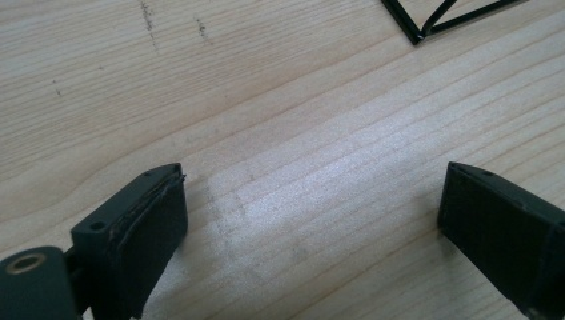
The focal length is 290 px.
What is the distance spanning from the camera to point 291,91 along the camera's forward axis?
12.1 centimetres

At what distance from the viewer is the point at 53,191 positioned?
0.362ft

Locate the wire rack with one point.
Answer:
(416, 30)

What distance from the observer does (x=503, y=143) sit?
0.370 feet

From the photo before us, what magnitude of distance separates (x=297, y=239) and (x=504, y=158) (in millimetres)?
86

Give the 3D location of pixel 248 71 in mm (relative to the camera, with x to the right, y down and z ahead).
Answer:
(-15, -38, 124)

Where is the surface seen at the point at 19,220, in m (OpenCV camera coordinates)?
(-0.098, 0.022, 0.107)

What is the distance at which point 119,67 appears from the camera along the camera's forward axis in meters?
0.126

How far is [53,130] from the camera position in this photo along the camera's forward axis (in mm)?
118

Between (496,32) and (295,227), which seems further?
(496,32)

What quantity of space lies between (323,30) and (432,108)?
5.9cm

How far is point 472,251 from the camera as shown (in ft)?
0.256

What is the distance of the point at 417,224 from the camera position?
4.11 inches

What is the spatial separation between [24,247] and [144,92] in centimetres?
7.2

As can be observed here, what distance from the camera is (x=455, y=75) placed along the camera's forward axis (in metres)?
0.122

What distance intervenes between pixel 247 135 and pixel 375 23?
0.078 m
